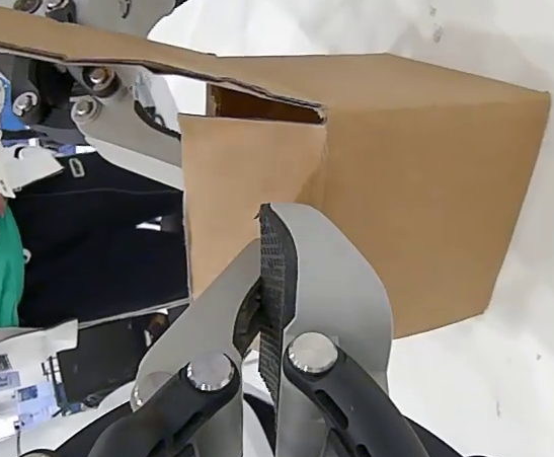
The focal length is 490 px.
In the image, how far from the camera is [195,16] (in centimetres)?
41.4

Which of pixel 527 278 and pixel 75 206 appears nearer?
pixel 527 278

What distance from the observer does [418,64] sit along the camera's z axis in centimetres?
17.4

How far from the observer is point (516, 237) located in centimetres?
16.3

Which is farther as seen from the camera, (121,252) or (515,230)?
(121,252)

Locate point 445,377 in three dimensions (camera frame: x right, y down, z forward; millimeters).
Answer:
(67, 65, 203)

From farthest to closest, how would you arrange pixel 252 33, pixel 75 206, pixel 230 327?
1. pixel 75 206
2. pixel 252 33
3. pixel 230 327

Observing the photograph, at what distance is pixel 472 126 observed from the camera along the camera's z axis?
0.13 m

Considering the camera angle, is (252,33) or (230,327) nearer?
(230,327)

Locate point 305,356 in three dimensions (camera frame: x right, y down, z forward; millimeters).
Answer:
(3, 24, 85)

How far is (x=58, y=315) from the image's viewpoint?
875 mm

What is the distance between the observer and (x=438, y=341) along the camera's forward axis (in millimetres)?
205

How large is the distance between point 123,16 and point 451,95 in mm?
125

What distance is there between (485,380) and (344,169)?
116 millimetres

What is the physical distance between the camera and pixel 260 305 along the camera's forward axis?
4.49 inches

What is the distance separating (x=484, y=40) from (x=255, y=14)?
0.19 metres

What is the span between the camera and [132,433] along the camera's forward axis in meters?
0.07

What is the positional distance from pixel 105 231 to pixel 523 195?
876 mm

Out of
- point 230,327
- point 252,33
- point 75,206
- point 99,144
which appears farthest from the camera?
point 75,206

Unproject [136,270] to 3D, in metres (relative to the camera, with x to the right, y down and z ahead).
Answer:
(-0.294, 0.093, 0.938)

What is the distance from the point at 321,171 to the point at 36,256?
874 millimetres

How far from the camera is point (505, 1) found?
0.497ft
